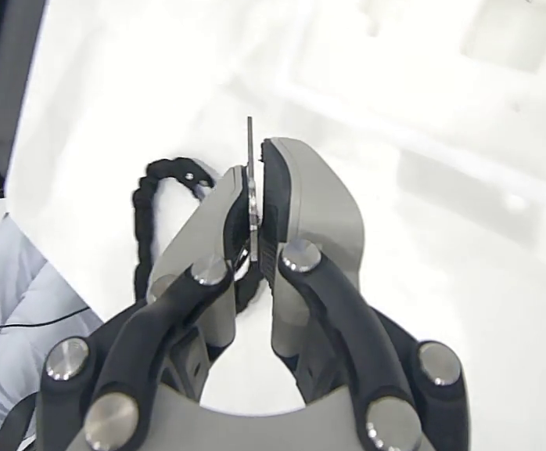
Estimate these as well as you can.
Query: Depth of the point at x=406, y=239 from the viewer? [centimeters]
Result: 32.0 cm
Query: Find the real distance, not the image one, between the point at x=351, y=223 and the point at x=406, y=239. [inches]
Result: 9.7 in
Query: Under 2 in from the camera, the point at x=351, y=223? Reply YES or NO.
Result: NO
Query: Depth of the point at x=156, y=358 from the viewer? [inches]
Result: 2.8 in
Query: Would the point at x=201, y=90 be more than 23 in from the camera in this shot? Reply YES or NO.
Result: NO
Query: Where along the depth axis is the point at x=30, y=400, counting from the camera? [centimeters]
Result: 72.7 cm
